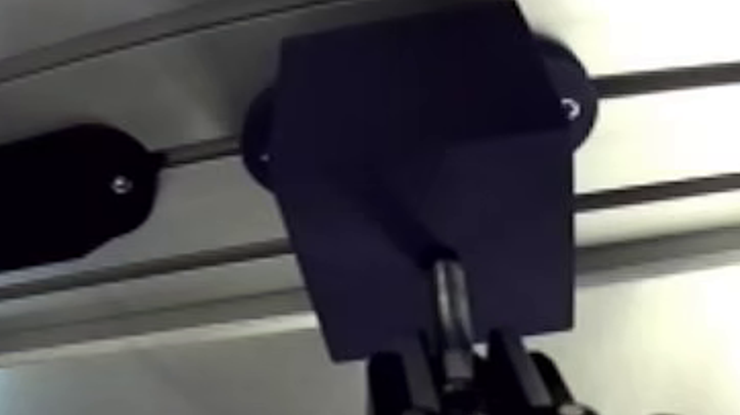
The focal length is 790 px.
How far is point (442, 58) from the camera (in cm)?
21.0
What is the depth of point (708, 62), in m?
0.23
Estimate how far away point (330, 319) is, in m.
0.23
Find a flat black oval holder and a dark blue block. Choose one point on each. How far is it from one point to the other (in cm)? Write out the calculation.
Flat black oval holder: at (29, 199), depth ~ 26.4 cm
Dark blue block: at (422, 178), depth ~ 19.0 cm
Difference across the image ~ 12.7 cm
Depth difference = 26.4 - 19.0 = 7.4 cm
Total distance = sqrt(difference across the image**2 + depth difference**2) = sqrt(12.7**2 + 7.4**2) = 14.7 cm
